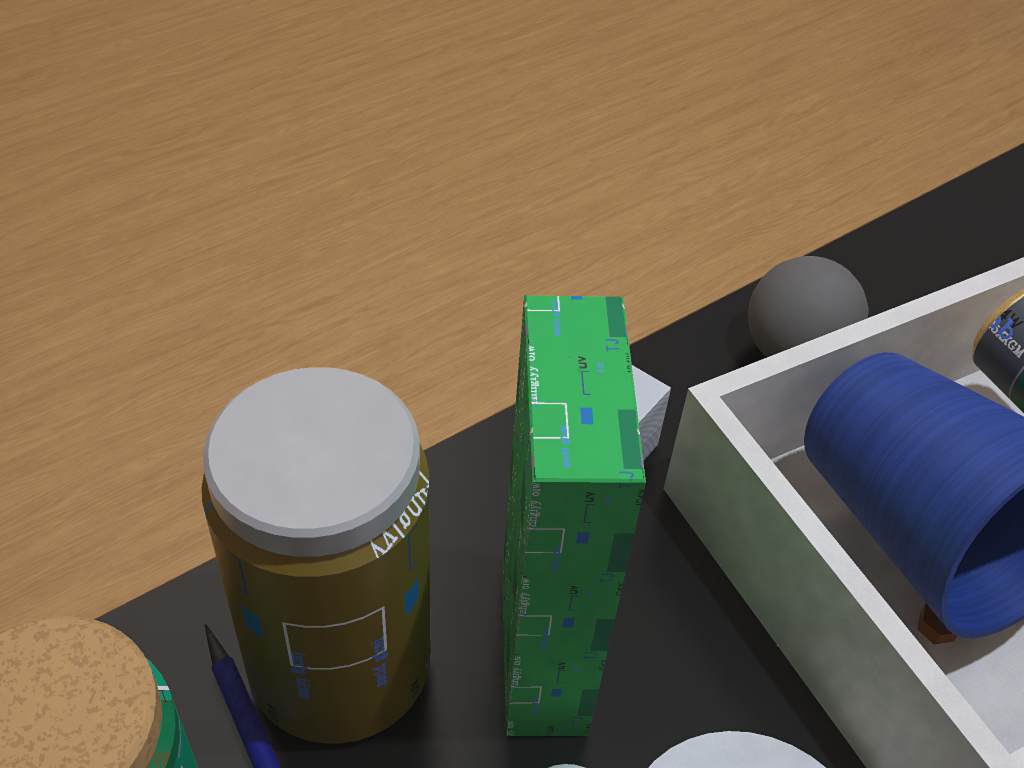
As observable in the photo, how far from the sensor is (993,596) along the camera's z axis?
50.2 cm

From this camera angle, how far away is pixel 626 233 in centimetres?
178.4

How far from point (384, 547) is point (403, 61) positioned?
69.53 inches

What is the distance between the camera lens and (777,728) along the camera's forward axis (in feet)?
1.64

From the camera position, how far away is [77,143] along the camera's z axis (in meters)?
1.86

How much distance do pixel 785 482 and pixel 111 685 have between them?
0.27m

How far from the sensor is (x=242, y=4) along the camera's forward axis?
2.13 m

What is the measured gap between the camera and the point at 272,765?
468 mm

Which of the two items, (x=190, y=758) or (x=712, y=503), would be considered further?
(x=712, y=503)

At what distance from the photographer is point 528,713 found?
0.47 m

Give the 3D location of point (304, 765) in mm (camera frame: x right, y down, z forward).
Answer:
(-83, 153, 478)

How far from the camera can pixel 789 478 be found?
0.58 meters

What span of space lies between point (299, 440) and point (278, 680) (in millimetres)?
107

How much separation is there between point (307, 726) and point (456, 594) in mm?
94

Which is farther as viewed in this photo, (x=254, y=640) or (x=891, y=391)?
(x=891, y=391)

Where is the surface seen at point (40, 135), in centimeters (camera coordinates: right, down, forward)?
(-73.9, -38.9, 186.6)

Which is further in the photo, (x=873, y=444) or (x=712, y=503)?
(x=712, y=503)
